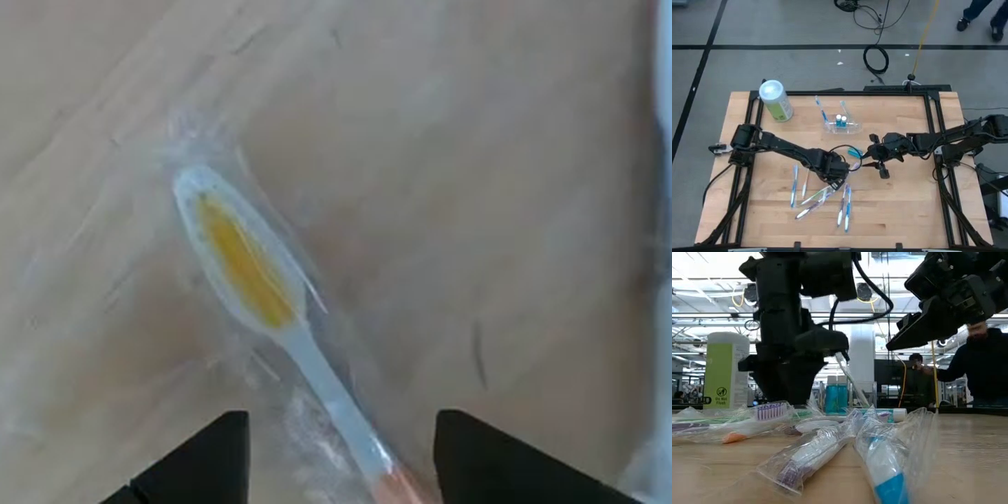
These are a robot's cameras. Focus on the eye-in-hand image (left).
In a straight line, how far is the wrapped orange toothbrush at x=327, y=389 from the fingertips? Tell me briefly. The wrapped orange toothbrush at x=327, y=389 is located 0.8 cm from the end effector's fingertips.
